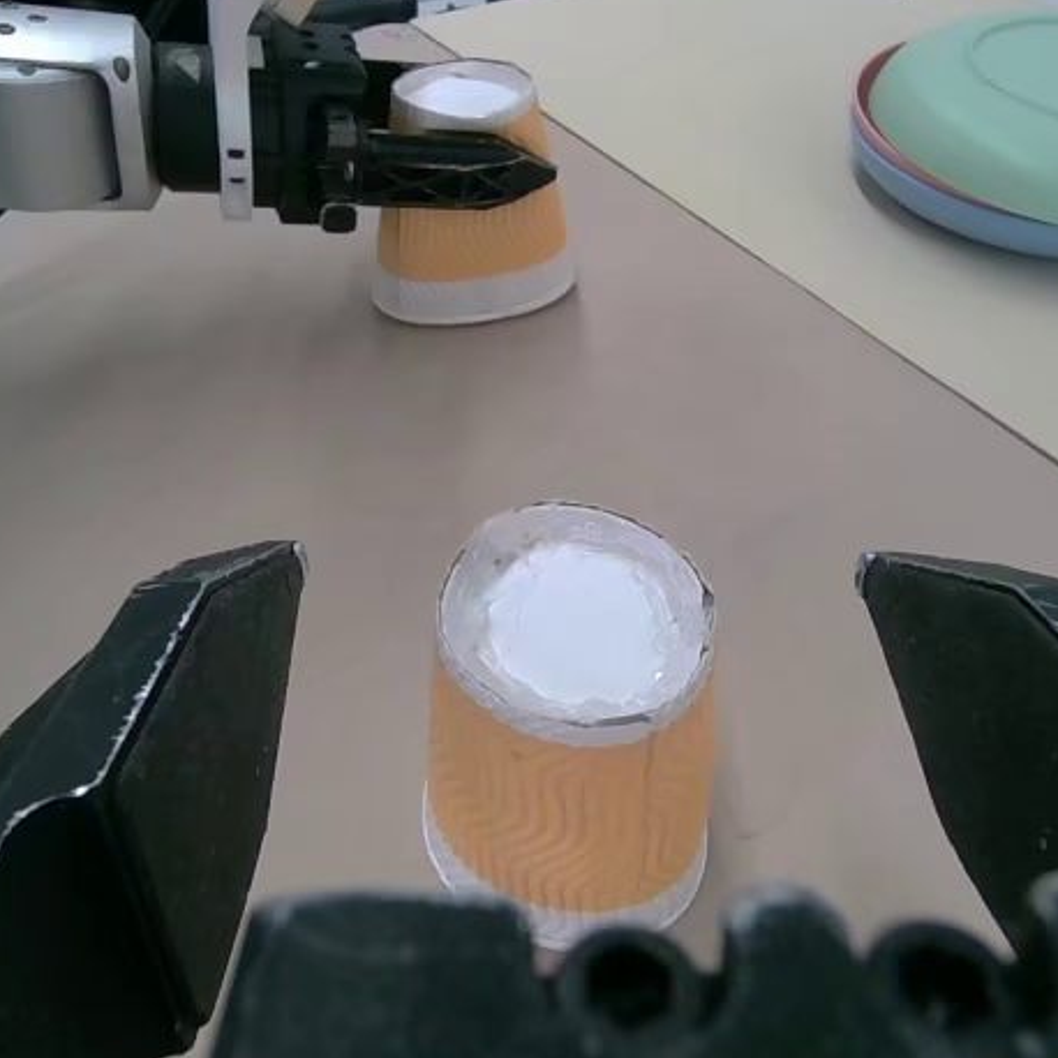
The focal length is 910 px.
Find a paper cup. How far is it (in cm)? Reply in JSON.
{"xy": [571, 682], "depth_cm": 16.9}
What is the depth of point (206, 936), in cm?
6.9
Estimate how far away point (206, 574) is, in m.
0.08
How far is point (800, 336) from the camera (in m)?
0.38
